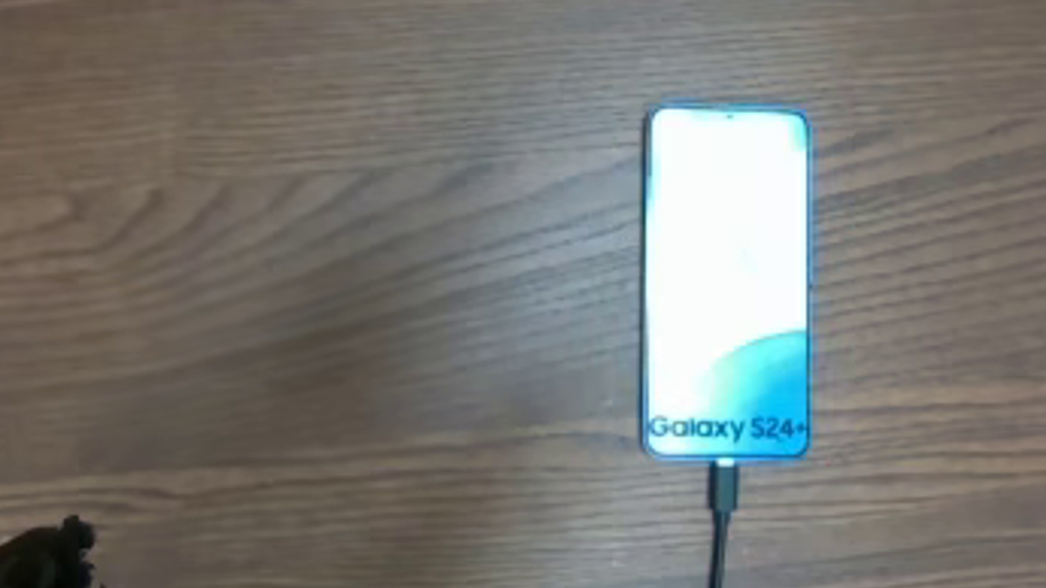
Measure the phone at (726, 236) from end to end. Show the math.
Physical size ≈ 15.8 cm
Endpoints: (726, 107), (726, 459)
Size in pixels = 459 - 107 = 352 px
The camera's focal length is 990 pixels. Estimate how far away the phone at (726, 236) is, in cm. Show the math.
Distance = focal length * physical size / size in pixels = 990 * 15.8 / 352 = 44.4 cm
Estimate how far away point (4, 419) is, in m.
0.423
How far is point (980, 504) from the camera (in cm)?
45.1
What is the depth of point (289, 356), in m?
0.435
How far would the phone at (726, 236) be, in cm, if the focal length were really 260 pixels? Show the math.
Distance = focal length * physical size / size in pixels = 260 * 15.8 / 352 = 11.7 cm
